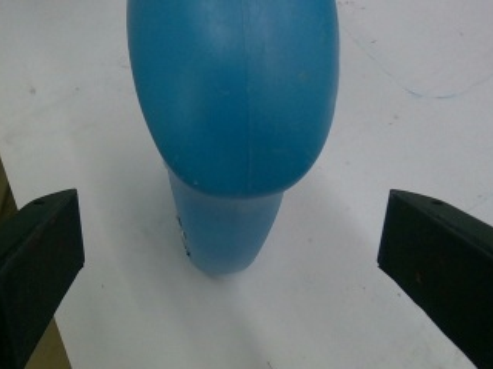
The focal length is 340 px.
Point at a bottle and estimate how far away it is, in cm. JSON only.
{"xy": [234, 100], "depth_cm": 7.0}
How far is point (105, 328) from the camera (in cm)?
20.4
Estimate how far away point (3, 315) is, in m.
0.06
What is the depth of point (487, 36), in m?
0.28
